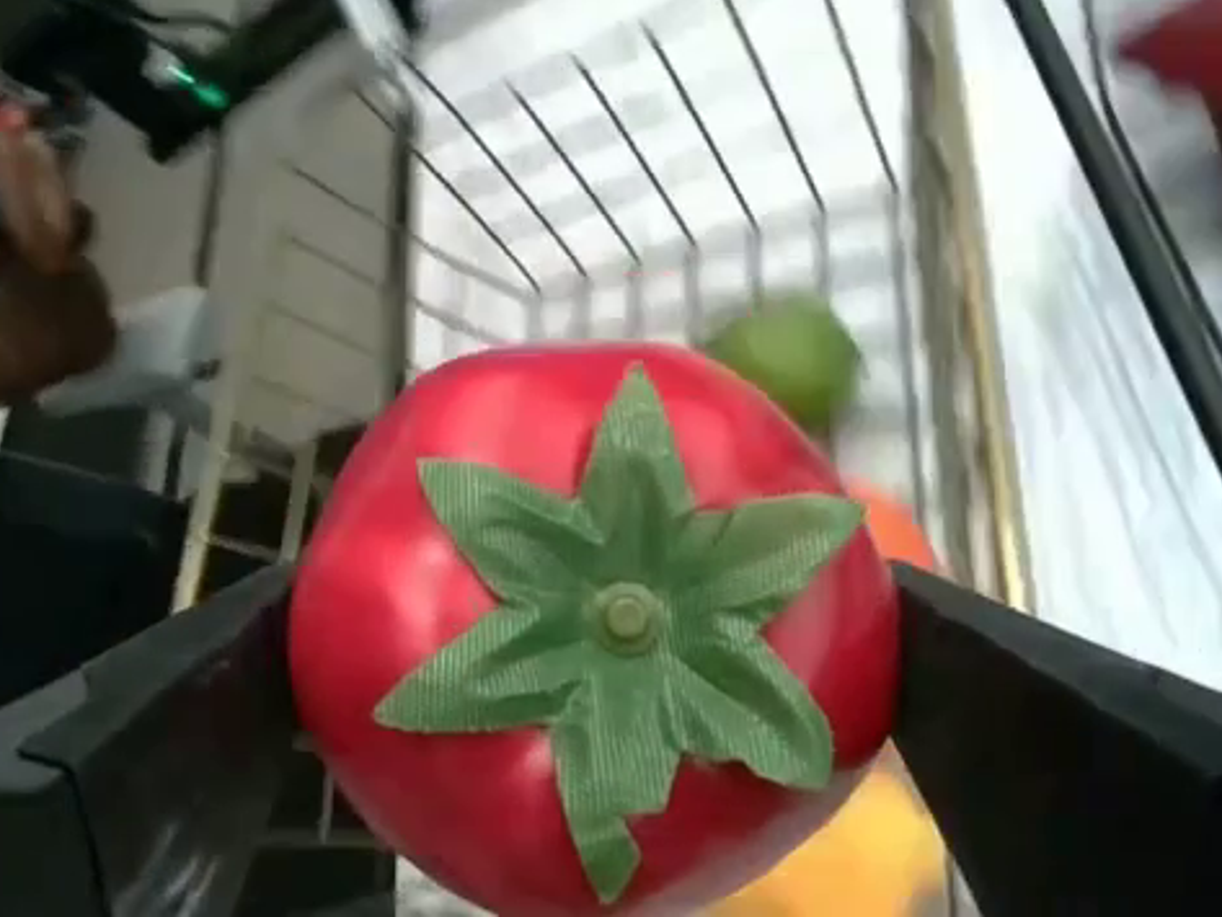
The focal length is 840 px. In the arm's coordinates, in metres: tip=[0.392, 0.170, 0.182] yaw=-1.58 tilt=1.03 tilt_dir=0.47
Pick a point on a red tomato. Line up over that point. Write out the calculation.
Red tomato: pixel (461, 799)
Going straight down, the gripper lands at: (589, 599)
Error right in the picture ≈ -0.001 m
Error up in the picture ≈ -0.026 m
Picture right, in the arm's axes = (cos(yaw), sin(yaw)) = (cos(-1.58), sin(-1.58)) = (-0.009, -1.000)
Picture up, in the arm's axes = (-sin(yaw), cos(yaw)) = (1.000, -0.009)
Move = error right × picture right + error up × picture up = -0.001 × (-0.009, -1.000) + (-0.026) × (1.000, -0.009) = (-0.026, 0.001) m
Target = tip + move = (0.392, 0.170) + (-0.026, 0.001) = (0.366, 0.171) m
Distance to move = √((-0.026)² + 0.001²) = 0.026 m
Lined up to begin with (within 0.02 m)? 0.026 ≥ 0.02, so no
